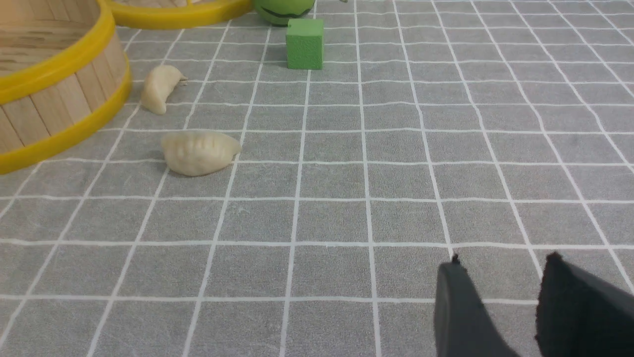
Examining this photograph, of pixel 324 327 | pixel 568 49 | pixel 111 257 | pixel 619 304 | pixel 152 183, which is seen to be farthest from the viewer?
pixel 568 49

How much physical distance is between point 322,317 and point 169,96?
0.26 m

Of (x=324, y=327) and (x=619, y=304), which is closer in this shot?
(x=619, y=304)

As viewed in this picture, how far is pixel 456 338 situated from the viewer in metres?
0.08

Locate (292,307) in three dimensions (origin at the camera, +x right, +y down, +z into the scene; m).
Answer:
(-0.018, 0.065, 0.242)

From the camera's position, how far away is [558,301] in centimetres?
9.8

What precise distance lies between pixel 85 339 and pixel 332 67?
31.1cm

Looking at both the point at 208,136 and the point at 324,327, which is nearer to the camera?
the point at 324,327

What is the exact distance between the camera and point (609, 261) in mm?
263

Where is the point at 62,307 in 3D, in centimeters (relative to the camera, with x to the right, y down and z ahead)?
(-14.2, 6.5, 24.3)

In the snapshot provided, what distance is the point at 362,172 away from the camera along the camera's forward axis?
0.32 meters

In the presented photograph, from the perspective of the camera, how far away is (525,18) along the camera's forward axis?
1.702 ft

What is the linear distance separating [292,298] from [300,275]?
0.01 meters

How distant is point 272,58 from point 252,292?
27.2 cm

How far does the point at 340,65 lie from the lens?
44.0 centimetres

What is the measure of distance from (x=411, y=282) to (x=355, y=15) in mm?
372

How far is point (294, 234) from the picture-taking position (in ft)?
0.92

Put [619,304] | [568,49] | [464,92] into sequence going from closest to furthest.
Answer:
[619,304] < [464,92] < [568,49]

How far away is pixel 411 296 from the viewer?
0.25 meters

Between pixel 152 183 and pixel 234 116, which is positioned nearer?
pixel 152 183

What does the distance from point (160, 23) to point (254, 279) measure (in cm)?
35.8

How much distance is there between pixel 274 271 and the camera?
261mm

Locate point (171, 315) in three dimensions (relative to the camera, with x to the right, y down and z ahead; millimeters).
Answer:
(-82, 68, 241)
